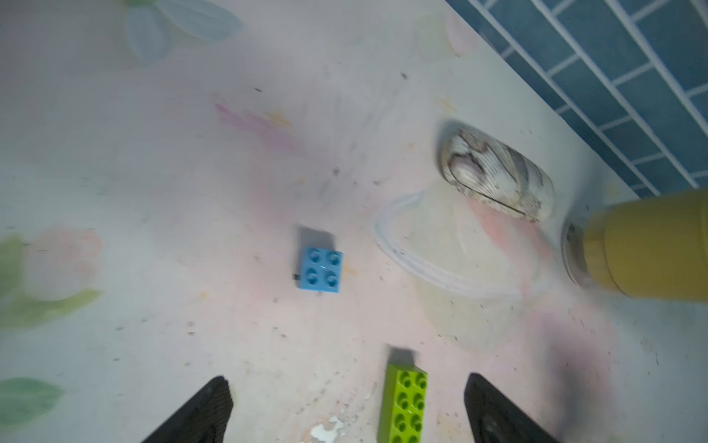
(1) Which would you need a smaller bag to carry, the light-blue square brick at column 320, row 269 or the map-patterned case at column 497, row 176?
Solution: The light-blue square brick.
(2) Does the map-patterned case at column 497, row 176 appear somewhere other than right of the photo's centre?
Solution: No.
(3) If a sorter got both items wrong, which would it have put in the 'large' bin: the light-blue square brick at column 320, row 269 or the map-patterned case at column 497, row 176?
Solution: The light-blue square brick.
